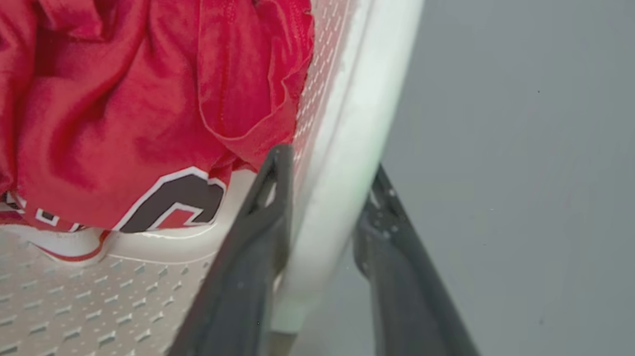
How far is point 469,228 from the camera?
459mm

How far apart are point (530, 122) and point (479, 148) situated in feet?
0.23

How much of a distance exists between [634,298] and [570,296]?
77 mm

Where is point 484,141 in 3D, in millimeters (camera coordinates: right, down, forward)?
(192, -43, 467)

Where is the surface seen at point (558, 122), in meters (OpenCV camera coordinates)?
(0.284, -0.065, 0.472)

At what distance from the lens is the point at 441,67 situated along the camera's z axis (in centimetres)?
47.0

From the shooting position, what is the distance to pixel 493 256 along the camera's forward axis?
0.46 meters

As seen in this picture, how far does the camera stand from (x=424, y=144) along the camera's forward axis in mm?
464

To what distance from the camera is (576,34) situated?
481 millimetres

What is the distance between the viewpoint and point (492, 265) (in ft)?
1.50

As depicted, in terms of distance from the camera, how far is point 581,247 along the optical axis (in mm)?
464

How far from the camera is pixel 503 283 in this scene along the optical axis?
45.6cm

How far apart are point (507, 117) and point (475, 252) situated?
0.16 meters

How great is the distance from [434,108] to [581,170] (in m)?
0.18

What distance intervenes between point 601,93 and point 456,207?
0.760 feet

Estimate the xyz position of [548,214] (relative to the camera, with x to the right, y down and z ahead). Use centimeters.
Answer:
(26.1, 4.0, 46.4)

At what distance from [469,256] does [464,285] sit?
0.03 m

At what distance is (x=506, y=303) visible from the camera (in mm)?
454
